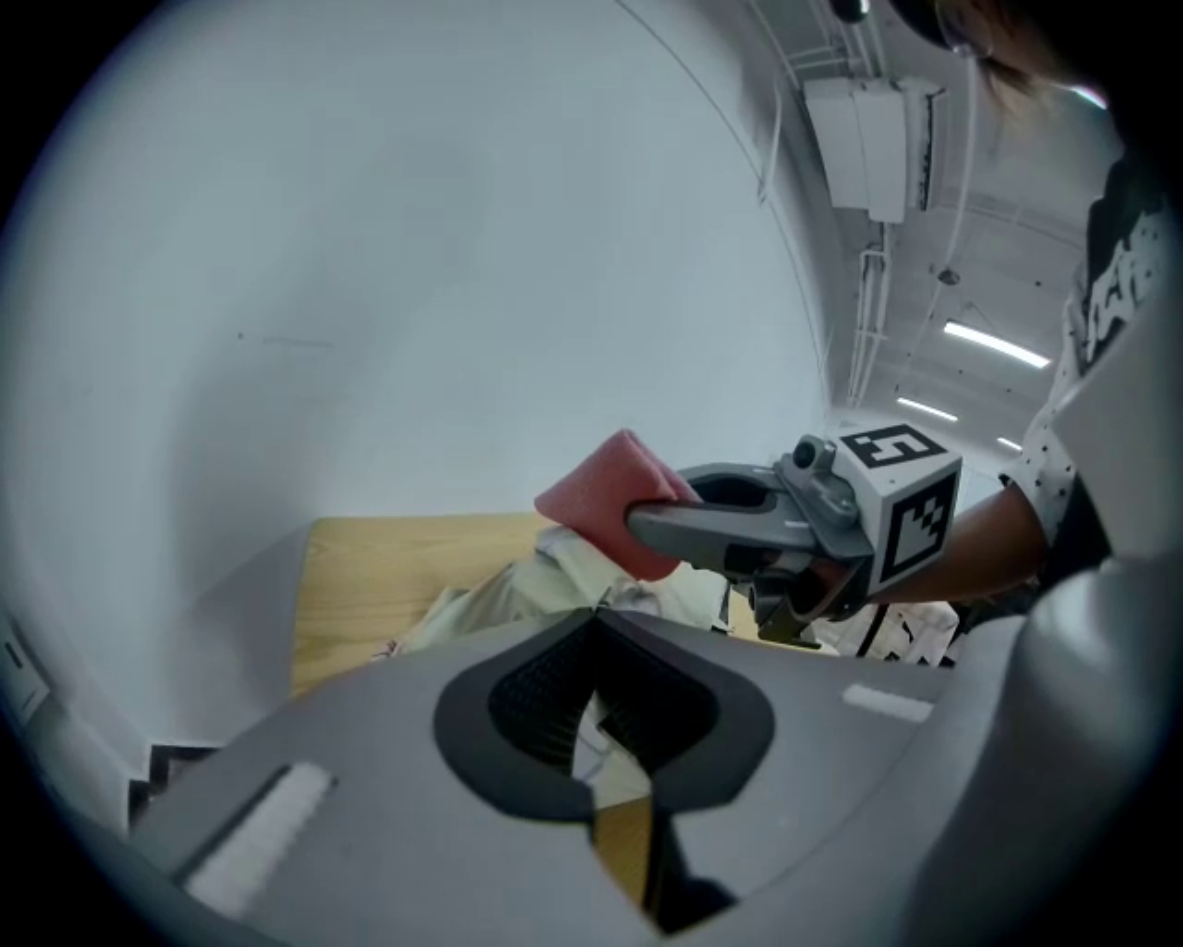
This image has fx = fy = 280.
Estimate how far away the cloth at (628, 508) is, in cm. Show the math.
True size ≈ 6.7 cm
Opposite edges: (594, 545), (668, 467)
Size in the image = √((668 − 594)² + (545 − 467)²) = 108 px
Depth = focal length × true size / size in the image = 280 × 6.7 / 108 = 17.4 cm
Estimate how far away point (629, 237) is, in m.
0.493
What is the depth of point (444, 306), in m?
0.345
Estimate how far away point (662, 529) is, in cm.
15.0
